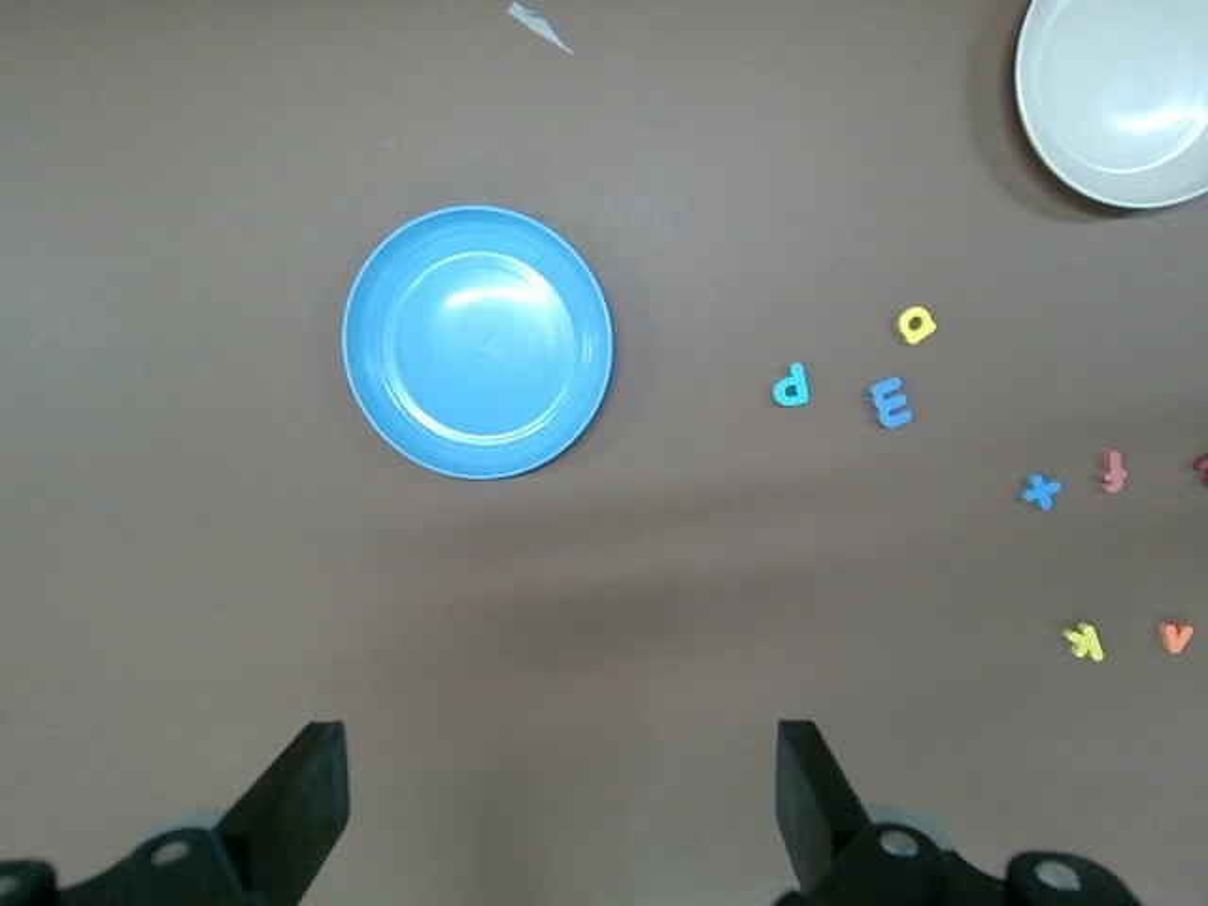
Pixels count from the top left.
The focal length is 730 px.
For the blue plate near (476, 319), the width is 196 mm.
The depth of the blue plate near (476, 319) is 551 mm.
